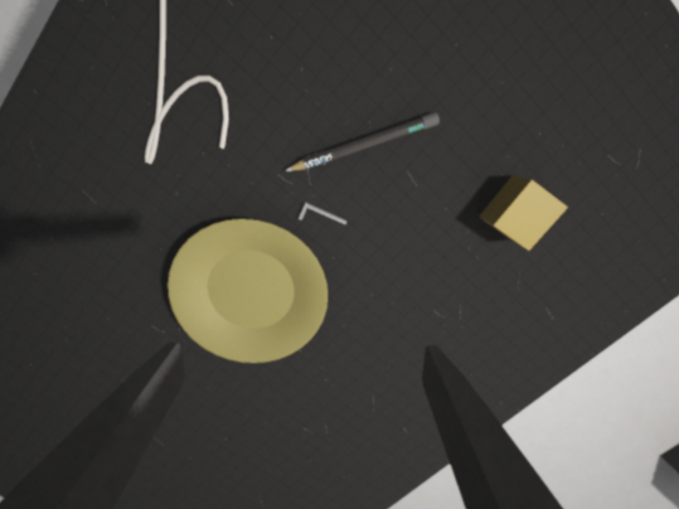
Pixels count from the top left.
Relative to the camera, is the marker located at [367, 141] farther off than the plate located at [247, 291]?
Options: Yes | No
No
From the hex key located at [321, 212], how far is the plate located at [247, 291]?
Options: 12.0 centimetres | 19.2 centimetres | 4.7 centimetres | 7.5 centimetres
12.0 centimetres
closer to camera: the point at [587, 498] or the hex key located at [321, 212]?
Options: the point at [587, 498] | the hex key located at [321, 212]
the hex key located at [321, 212]
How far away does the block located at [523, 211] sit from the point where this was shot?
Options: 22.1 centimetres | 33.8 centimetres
33.8 centimetres
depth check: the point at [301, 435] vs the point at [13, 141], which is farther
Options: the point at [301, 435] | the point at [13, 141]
the point at [301, 435]
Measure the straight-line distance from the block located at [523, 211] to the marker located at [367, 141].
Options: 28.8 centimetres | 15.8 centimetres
15.8 centimetres
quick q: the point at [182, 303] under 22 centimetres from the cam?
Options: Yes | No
No
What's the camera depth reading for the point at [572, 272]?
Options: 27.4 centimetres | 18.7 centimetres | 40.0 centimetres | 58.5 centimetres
40.0 centimetres
